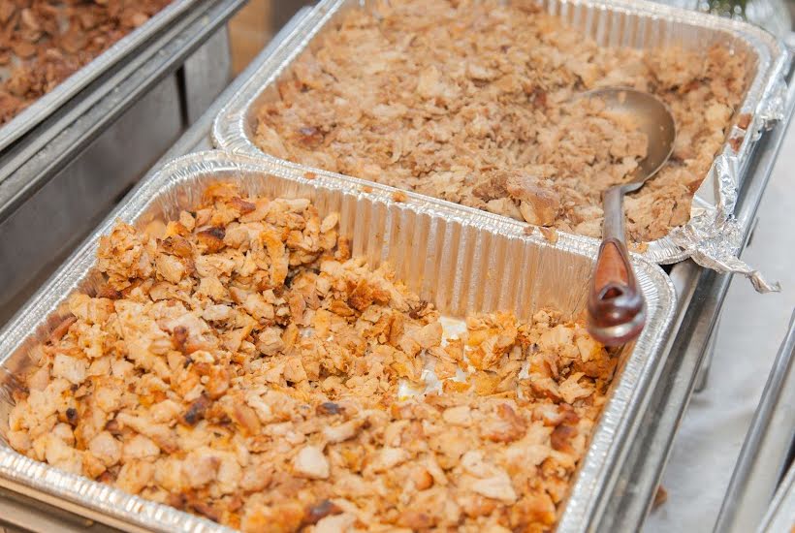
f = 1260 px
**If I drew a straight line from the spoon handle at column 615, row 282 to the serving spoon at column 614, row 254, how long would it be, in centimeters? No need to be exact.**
4 cm

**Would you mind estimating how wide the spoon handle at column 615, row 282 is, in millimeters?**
29 mm

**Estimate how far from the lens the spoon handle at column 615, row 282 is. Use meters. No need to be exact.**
0.83 m

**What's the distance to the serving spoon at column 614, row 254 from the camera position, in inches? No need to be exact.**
34 in

